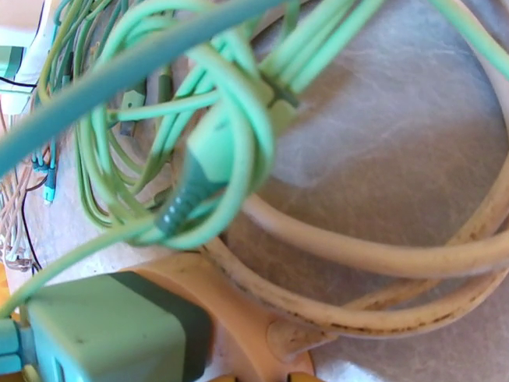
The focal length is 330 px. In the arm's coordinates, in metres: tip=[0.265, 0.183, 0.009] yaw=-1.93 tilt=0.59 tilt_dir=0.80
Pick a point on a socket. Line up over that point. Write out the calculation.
Socket: pixel (230, 307)
Going straight down, the gripper lands at: (272, 374)
Offset right in the image ≈ -0.012 m
Offset up in the image ≈ 0.021 m
Image right, in the arm's axes = (cos(yaw), sin(yaw)) = (cos(-1.93), sin(-1.93)) = (-0.352, -0.936)
Image up, in the arm's axes = (-sin(yaw), cos(yaw)) = (0.936, -0.352)
Move = offset right * image right + offset up * image up = -0.012 * (-0.352, -0.936) + 0.021 * (0.936, -0.352) = (0.024, 0.004) m
Goal = tip + move = (0.265, 0.183) + (0.024, 0.004) = (0.289, 0.187) m
Distance to move = sqrt(0.024^2 + 0.004^2) = 0.024 m
Lined up before moving (within 0.02 m)? 0.024 >= 0.02, so no
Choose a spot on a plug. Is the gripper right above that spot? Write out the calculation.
Plug: pixel (112, 346)
Going straight down, the gripper lands at: (272, 374)
Offset right in the image ≈ -0.022 m
Offset up in the image ≈ 0.023 m
Image right, in the arm's axes = (cos(yaw), sin(yaw)) = (cos(-1.93), sin(-1.93)) = (-0.352, -0.936)
Image up, in the arm's axes = (-sin(yaw), cos(yaw)) = (0.936, -0.352)
Move = offset right * image right + offset up * image up = -0.022 * (-0.352, -0.936) + 0.023 * (0.936, -0.352) = (0.029, 0.012) m
Goal = tip + move = (0.265, 0.183) + (0.029, 0.012) = (0.294, 0.195) m
Distance to move = sqrt(0.029^2 + 0.012^2) = 0.031 m
Lined up (within 0.02 m)? 0.031 >= 0.02, so no
